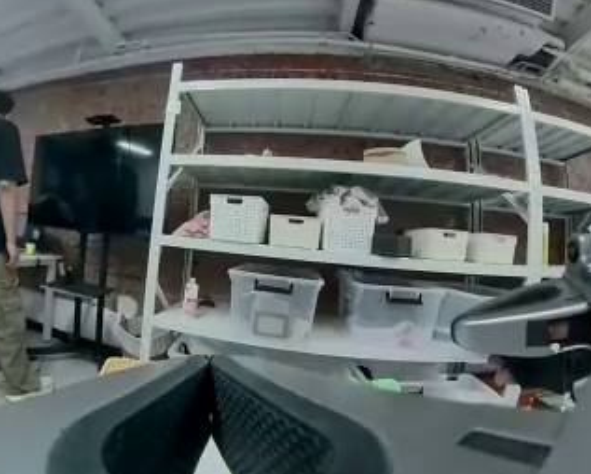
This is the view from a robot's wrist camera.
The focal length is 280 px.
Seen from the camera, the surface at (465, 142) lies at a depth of 199.6 centimeters.
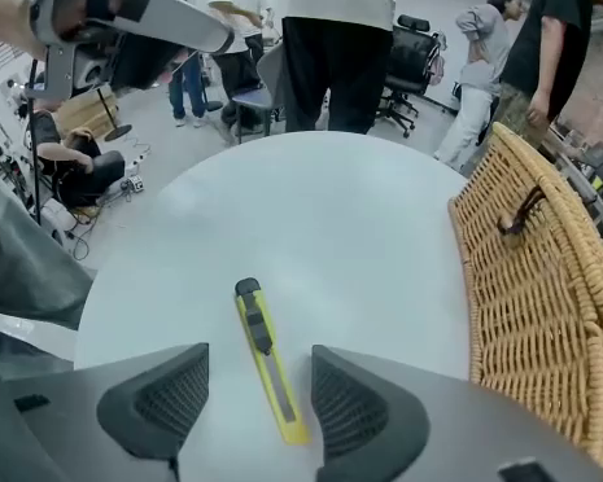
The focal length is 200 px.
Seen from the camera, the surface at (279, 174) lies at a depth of 20.7 centimeters.
